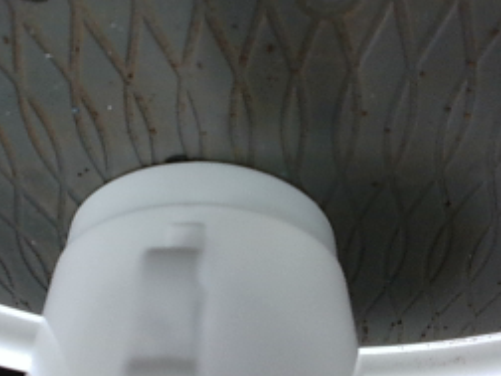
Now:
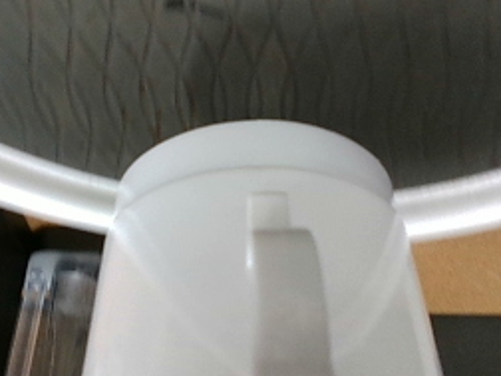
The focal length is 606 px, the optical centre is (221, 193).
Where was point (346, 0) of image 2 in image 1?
[379, 165]
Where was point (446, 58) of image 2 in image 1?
[497, 218]
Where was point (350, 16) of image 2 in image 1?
[384, 180]
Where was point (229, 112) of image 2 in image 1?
hidden
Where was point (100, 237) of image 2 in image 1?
hidden
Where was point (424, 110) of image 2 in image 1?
[470, 265]
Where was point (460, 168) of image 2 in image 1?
out of view
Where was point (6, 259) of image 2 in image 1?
hidden
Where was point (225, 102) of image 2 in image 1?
hidden
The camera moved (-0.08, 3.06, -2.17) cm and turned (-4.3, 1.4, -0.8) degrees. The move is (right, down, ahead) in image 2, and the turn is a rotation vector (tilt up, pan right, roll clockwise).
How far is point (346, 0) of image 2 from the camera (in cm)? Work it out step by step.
Match in image 1: (379, 165)
Lens distortion: small
Corrected for the turn = (379, 165) rotated by (4.3, -1.4, 0.8) degrees = (365, 122)
Parallax in y = 122 − 0 = 122 px
Pixels from centre = 122 − 193 = -71 px
Depth = (focal length × move down − pixels from centre × move ahead) ÷ parallax = (606 × 3.06 − (-71) × (-2.17)) ÷ 122 = (1854.36 − 154.07) ÷ 122 = 1700.29 ÷ 122 = 13.9 cm
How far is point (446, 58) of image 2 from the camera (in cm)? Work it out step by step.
Match in image 1: (497, 218)
Lens distortion: small
Corrected for the turn = (497, 218) rotated by (4.3, -1.4, 0.8) degrees = (479, 176)
Parallax in y = 176 − 58 = 118 px
Pixels from centre = 176 − 193 = -17 px
Depth = (focal length × move down − pixels from centre × move ahead) ÷ parallax = (606 × 3.06 − (-17) × (-2.17)) ÷ 118 = (1854.36 − 36.89) ÷ 118 = 1817.47 ÷ 118 = 15.4 cm
